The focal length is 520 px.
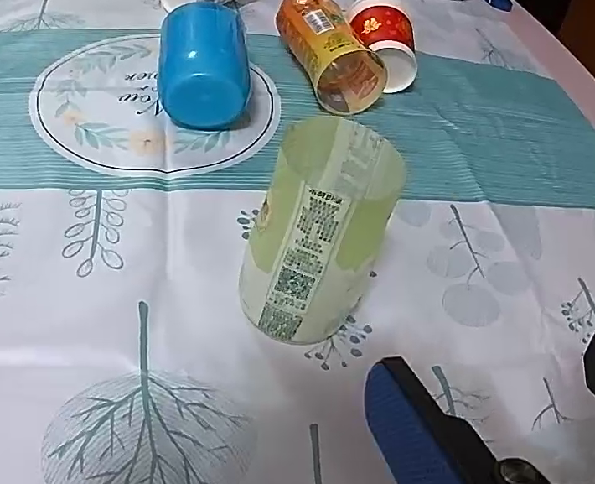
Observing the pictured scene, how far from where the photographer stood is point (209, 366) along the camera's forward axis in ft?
0.840

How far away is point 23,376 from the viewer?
22.4cm

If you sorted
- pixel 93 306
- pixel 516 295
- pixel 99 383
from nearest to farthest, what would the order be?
pixel 99 383 → pixel 93 306 → pixel 516 295

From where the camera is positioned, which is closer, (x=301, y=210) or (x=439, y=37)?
(x=301, y=210)

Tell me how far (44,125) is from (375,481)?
1.071 ft

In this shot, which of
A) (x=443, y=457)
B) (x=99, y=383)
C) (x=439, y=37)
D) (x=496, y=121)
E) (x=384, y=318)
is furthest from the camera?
(x=439, y=37)

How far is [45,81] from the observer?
0.378 meters

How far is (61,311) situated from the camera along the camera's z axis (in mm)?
254

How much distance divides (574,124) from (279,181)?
0.470 metres

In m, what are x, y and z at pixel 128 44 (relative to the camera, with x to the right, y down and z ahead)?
(-0.150, -0.184, 0.436)

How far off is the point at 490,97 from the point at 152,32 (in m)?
0.357

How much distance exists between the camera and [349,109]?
1.415ft

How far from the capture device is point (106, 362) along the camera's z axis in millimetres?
242

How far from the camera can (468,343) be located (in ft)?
0.994

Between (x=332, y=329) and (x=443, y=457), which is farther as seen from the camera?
(x=332, y=329)

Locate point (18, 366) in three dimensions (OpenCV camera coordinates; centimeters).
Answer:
(-13.7, 6.5, 22.7)

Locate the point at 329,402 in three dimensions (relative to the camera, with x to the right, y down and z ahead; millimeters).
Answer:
(19, 82, 259)

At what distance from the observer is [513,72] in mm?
574

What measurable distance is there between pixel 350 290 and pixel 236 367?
7.0cm

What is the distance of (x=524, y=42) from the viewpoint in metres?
0.657

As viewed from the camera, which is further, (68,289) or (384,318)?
(384,318)

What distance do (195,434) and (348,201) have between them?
129 millimetres

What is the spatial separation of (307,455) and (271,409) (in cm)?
3.0
